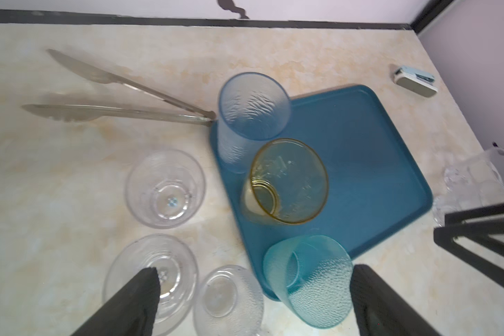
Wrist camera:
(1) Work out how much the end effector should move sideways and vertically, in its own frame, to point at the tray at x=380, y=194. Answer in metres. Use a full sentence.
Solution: The sideways and vertical offset from the gripper's axis to the tray at x=380, y=194 is 0.235 m right and 0.175 m down.
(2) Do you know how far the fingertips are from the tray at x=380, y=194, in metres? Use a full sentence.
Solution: From the end effector fingertips to the tray at x=380, y=194 it is 0.408 m.
